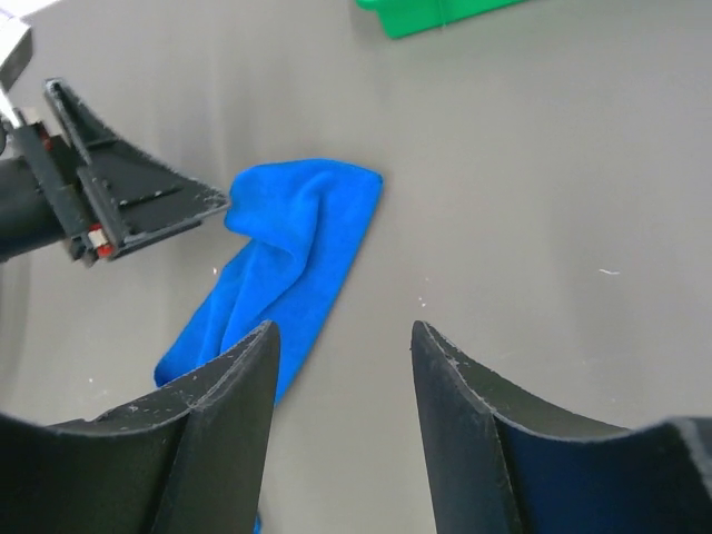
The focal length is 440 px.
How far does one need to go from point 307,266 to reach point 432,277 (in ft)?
0.318

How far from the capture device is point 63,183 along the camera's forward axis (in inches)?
10.08

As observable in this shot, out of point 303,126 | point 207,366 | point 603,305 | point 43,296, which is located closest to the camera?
point 207,366

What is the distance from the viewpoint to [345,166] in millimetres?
344

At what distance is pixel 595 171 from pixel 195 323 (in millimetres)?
328

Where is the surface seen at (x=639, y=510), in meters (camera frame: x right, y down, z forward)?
(0.025, 0.021, 0.038)

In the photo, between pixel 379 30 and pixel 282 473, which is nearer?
pixel 282 473

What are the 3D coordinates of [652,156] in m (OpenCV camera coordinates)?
(0.199, -0.077, 0.289)

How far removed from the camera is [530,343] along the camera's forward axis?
28.7 centimetres

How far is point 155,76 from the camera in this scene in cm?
45.5

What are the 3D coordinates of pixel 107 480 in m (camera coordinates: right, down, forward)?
(-0.028, 0.024, 0.049)

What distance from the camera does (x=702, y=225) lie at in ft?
0.890

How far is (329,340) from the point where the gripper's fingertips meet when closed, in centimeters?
18.5

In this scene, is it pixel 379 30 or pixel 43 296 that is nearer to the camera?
pixel 379 30

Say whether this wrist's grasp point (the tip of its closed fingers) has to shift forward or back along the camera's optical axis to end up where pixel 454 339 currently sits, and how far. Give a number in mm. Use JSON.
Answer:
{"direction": "forward", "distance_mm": 154}

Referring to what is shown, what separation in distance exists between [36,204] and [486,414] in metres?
0.290

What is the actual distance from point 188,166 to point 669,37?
400mm

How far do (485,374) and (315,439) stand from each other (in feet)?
0.810

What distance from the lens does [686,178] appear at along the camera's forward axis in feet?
0.918

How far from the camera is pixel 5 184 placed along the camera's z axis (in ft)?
0.833

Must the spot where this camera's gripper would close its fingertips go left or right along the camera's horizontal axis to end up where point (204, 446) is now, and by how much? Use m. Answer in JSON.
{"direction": "left", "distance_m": 0.021}

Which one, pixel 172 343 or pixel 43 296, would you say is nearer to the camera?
pixel 172 343

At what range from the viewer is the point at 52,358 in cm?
41.2

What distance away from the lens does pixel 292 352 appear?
0.329 m

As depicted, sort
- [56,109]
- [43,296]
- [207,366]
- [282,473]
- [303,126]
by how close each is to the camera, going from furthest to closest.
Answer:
1. [43,296]
2. [303,126]
3. [282,473]
4. [56,109]
5. [207,366]

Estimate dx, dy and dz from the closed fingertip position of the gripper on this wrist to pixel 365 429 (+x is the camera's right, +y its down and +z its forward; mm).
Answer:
(10, 92, 158)

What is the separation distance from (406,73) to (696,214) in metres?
0.234
